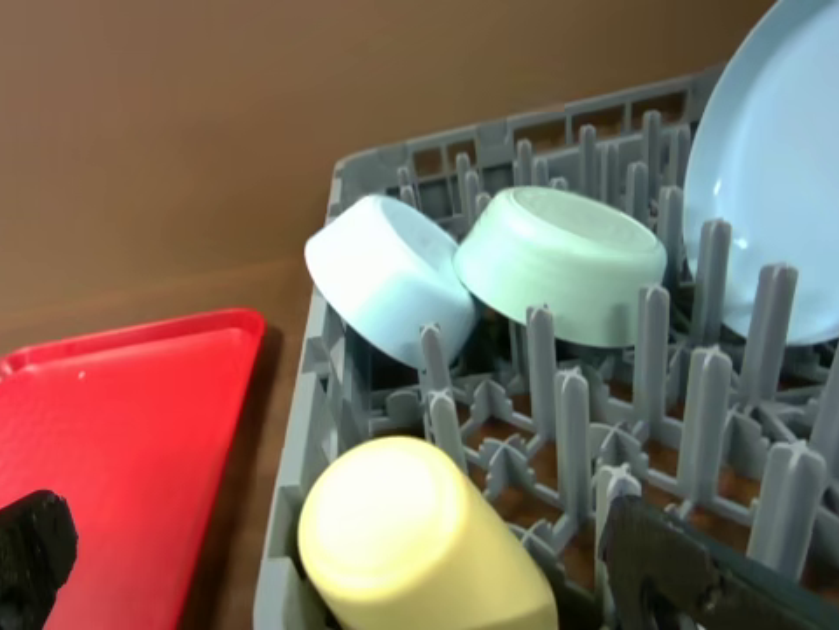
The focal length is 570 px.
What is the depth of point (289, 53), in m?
0.525
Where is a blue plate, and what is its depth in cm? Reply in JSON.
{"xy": [813, 175], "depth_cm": 29.6}
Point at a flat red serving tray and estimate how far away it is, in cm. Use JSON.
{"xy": [44, 457], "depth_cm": 42.3}
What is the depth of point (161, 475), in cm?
37.4
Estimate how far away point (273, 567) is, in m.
0.174
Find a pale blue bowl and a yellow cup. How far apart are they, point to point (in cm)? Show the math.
Pale blue bowl: pixel (383, 279), depth: about 30.1 cm
Yellow cup: pixel (420, 536), depth: about 16.1 cm
Offset in the image plane: about 8.2 cm
Depth offset = 30.1 - 16.1 = 14.0 cm
Distance = sqrt(offset in the image plane^2 + depth offset^2) = sqrt(8.2^2 + 14.0^2) = 16.2 cm
